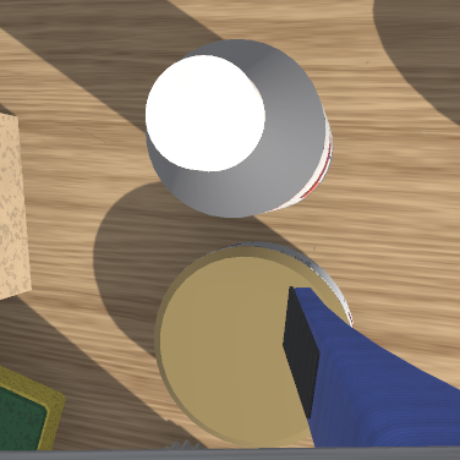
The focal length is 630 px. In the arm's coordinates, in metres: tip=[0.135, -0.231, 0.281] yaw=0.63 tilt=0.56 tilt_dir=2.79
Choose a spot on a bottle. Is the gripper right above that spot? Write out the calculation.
Bottle: pixel (229, 124)
Where the gripper would land: (245, 241)
Gap right in the image ≈ 0.020 m (as if seen from straight overhead; perspective puts the point's pixel left of the landing spot)
Gap up in the image ≈ 0.041 m
Image right, in the arm's axes = (cos(yaw), sin(yaw)) = (cos(0.63), sin(0.63)) = (0.808, 0.589)
Image up, in the arm's axes = (-sin(yaw), cos(yaw)) = (-0.589, 0.808)
Move = gap right · image right + gap up · image up = 0.020 · (0.808, 0.589) + 0.041 · (-0.589, 0.808) = (-0.008, 0.045) m
New position = tip + move = (0.135, -0.231) + (-0.008, 0.045) = (0.127, -0.186) m
Length of the move = √((-0.008)² + 0.045²) = 0.046 m
Lined up (within 0.02 m)? 0.046 ≥ 0.02, so no
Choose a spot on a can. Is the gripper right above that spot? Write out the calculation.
Can: pixel (239, 341)
Where the gripper would land: (245, 241)
Gap right in the image ≈ 0.003 m
Gap up in the image ≈ -0.040 m
Image right, in the arm's axes = (cos(yaw), sin(yaw)) = (cos(0.63), sin(0.63)) = (0.808, 0.589)
Image up, in the arm's axes = (-sin(yaw), cos(yaw)) = (-0.589, 0.808)
Move = gap right · image right + gap up · image up = 0.003 · (0.808, 0.589) + (-0.040) · (-0.589, 0.808) = (0.026, -0.031) m
New position = tip + move = (0.135, -0.231) + (0.026, -0.031) = (0.161, -0.262) m
Length of the move = √(0.026² + (-0.031)²) = 0.040 m
Lined up (within 0.02 m)? 0.040 ≥ 0.02, so no
